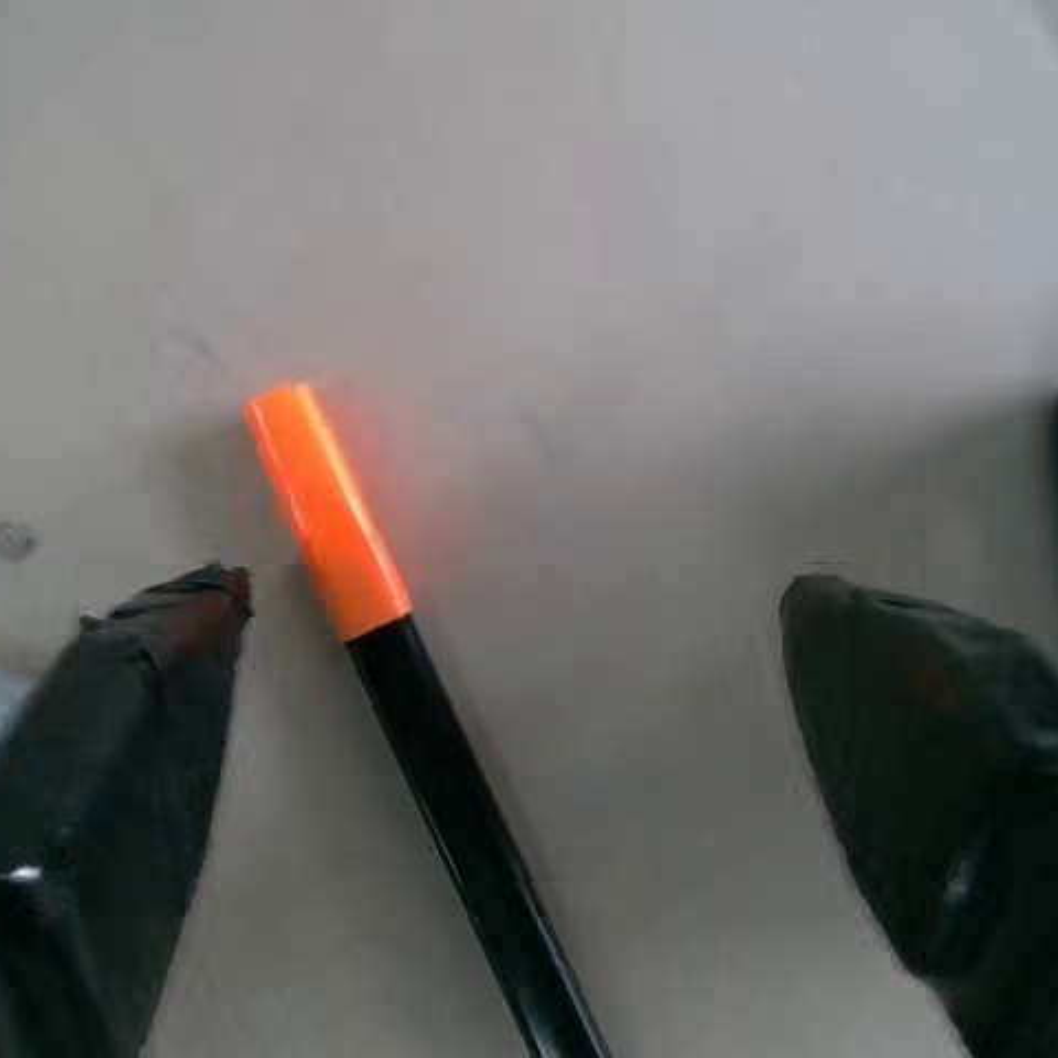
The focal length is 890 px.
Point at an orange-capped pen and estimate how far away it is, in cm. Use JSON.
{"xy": [389, 640], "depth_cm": 12.5}
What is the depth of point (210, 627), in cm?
8.4
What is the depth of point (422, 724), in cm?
12.3
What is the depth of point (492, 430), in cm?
13.4
